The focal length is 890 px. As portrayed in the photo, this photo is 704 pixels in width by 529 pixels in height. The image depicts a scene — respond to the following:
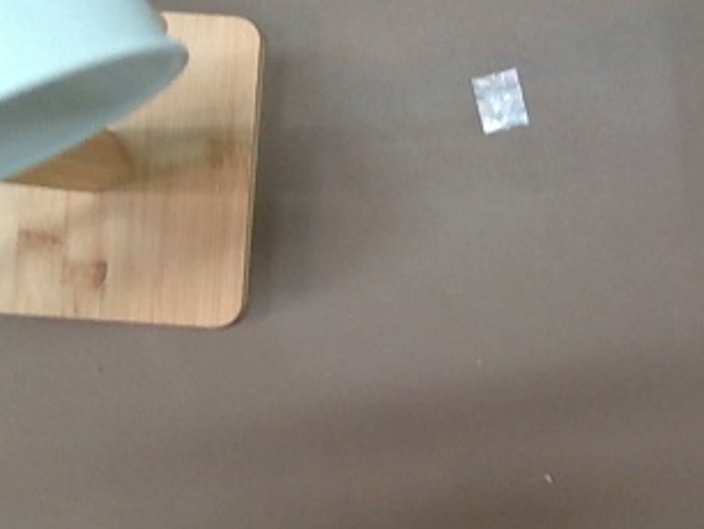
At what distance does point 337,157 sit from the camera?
47.2 centimetres

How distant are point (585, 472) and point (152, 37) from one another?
33.6 centimetres

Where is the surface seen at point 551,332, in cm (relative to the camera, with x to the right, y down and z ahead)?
(10.5, 3.6, 46.1)

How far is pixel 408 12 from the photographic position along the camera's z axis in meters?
0.465

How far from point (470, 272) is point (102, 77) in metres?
0.249

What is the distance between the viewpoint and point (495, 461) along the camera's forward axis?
1.532 feet

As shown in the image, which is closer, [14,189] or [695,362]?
[695,362]

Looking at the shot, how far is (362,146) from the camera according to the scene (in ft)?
1.543

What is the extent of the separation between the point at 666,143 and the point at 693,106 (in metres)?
0.025

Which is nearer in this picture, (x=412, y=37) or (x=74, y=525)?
(x=412, y=37)

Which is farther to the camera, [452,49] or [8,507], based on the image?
[8,507]

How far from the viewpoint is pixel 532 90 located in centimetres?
45.8

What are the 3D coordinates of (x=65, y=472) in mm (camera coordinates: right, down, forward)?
(-147, 108, 494)

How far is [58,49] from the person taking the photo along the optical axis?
0.202m

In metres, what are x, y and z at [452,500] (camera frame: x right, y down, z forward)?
(0.054, 0.124, 0.470)

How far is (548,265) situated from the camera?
0.460 metres

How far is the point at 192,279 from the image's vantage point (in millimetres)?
477

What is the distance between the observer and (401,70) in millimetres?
466

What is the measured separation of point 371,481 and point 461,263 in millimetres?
124

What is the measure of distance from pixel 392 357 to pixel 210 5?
207 millimetres

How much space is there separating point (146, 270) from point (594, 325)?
23.5 centimetres
